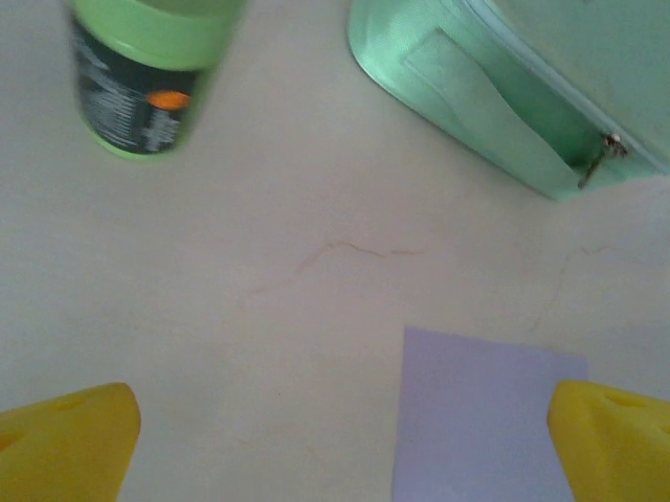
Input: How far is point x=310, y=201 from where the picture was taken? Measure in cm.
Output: 23.6 cm.
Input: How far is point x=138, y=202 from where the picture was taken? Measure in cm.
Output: 19.1 cm.
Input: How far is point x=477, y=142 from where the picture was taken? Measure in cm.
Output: 28.6 cm.
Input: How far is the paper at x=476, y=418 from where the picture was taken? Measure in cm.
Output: 27.2 cm.
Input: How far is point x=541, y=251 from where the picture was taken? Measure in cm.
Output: 33.4 cm.
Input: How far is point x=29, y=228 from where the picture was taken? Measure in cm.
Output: 16.9 cm.
